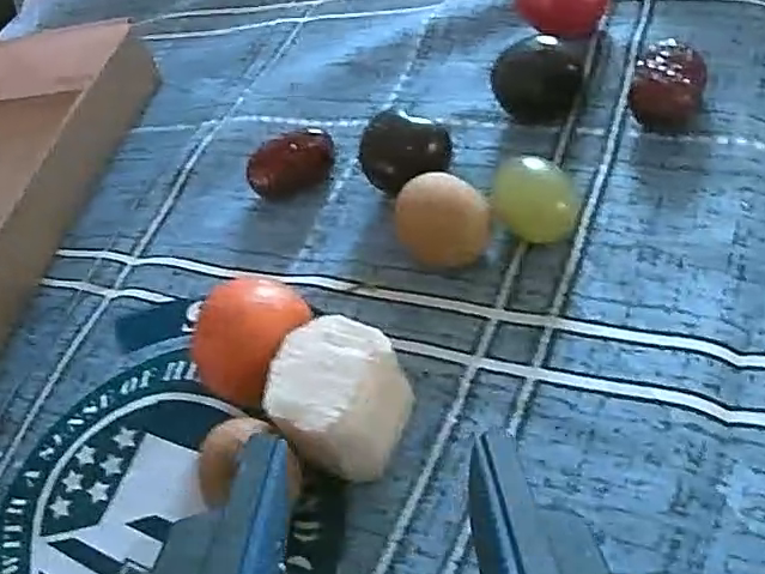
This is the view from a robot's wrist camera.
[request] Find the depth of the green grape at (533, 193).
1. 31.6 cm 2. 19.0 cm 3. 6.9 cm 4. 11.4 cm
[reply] 2
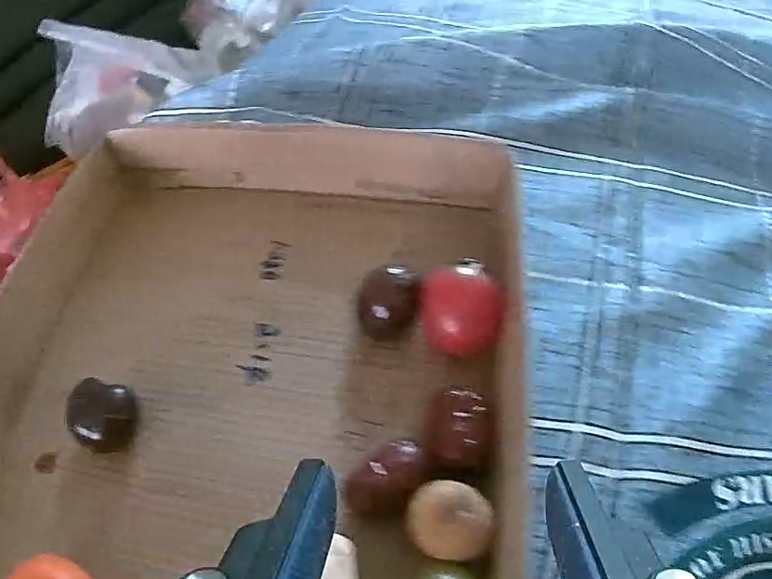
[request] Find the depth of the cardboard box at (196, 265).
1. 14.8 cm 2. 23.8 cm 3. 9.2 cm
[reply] 2
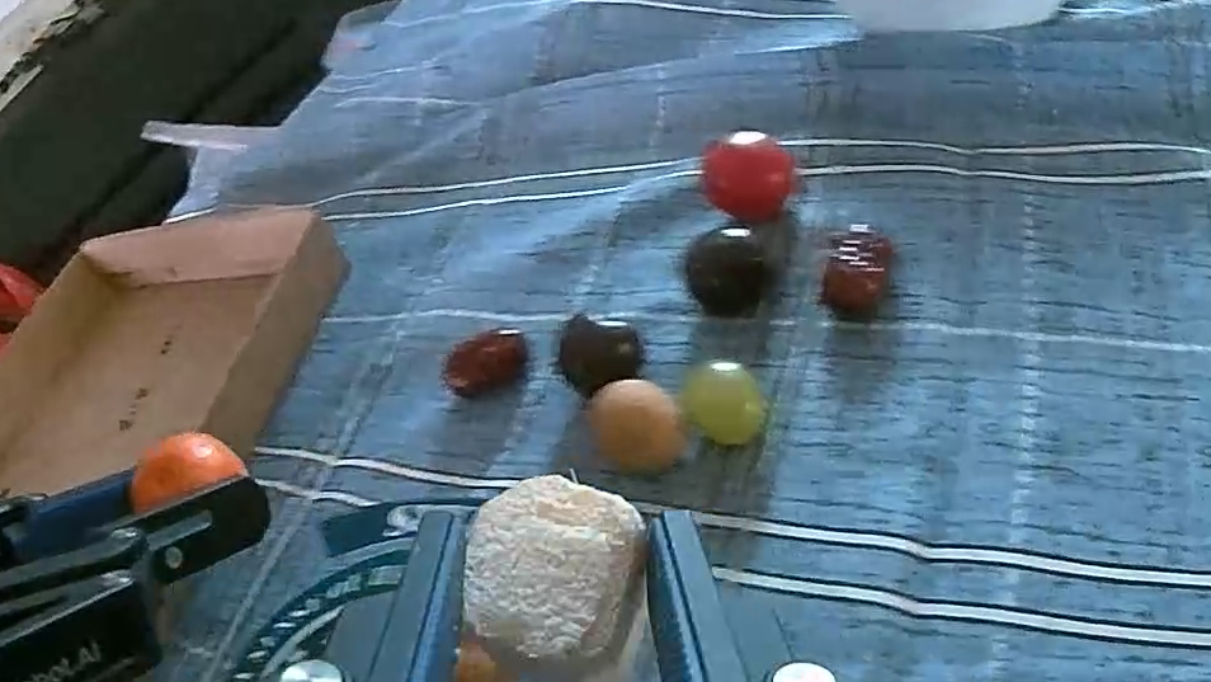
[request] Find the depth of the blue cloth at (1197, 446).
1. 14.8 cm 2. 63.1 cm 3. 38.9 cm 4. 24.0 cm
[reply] 1
